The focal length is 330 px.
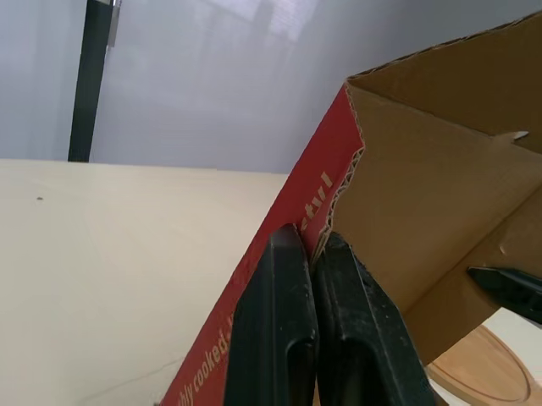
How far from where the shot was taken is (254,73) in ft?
2.866

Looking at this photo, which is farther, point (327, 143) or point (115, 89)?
point (115, 89)

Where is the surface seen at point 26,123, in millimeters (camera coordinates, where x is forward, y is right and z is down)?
(603, -451, -146)

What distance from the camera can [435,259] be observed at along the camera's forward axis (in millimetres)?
230

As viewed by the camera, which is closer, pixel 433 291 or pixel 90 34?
pixel 433 291

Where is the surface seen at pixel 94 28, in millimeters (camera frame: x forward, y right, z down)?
(578, -313, -308)

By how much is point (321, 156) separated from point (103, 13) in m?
0.658

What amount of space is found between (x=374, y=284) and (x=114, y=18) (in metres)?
0.735

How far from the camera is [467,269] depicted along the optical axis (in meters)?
0.241

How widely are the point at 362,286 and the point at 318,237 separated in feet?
0.049

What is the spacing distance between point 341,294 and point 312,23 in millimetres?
992

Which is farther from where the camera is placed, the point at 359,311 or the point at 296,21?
the point at 296,21

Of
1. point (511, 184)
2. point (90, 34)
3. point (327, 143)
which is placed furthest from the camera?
point (90, 34)

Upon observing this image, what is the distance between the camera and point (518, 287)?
8.57 inches

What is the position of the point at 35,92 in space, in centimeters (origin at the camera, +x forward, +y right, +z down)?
(59.1, -42.5, -19.9)

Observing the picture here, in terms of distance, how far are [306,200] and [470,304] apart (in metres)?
0.213

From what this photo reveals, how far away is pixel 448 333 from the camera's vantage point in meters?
0.250

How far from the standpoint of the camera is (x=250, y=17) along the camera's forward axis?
80.1 cm

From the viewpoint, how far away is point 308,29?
0.907 metres

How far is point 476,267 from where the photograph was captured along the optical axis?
23.6 cm

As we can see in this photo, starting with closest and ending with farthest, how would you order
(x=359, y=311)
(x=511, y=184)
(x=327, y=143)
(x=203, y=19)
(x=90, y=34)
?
1. (x=359, y=311)
2. (x=327, y=143)
3. (x=511, y=184)
4. (x=90, y=34)
5. (x=203, y=19)

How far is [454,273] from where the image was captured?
248 mm
